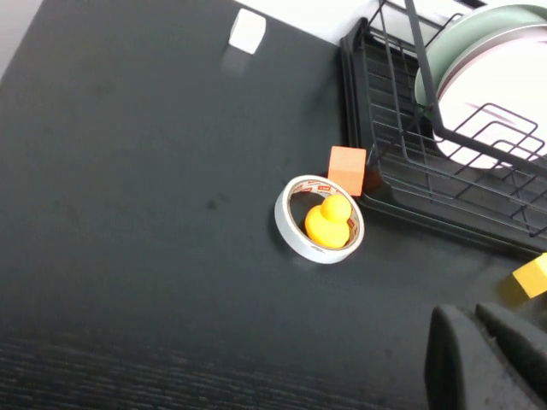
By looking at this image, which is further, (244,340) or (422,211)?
(422,211)

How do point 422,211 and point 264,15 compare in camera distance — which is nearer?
point 422,211

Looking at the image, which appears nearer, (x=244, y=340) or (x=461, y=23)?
(x=244, y=340)

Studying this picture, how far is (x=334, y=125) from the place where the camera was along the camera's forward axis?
2.118ft

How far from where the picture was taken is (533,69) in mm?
628

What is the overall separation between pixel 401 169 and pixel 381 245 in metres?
0.121

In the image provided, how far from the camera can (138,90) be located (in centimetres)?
53.6

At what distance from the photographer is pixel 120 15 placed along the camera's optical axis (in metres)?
0.590

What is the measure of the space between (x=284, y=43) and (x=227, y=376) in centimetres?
46.7

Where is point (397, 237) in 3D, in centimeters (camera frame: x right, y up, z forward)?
(14.1, -2.8, 57.5)

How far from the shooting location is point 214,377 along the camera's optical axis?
0.398 meters

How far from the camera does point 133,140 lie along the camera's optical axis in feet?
1.630

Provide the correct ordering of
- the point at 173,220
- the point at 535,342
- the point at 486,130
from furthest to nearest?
the point at 486,130, the point at 173,220, the point at 535,342

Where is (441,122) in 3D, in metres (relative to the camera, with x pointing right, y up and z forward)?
(0.168, 0.088, 0.511)

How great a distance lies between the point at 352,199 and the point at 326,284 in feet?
0.351

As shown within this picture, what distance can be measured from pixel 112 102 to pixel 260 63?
214mm

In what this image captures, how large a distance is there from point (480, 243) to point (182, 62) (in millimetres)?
414

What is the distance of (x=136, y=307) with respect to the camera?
0.404 meters

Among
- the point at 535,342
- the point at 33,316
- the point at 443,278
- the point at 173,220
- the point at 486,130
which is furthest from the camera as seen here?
the point at 486,130

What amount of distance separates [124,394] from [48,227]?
14.5cm

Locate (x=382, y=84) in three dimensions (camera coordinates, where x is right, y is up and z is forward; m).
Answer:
(0.156, 0.178, 0.719)

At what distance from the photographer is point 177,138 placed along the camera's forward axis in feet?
1.713

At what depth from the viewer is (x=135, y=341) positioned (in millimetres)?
389
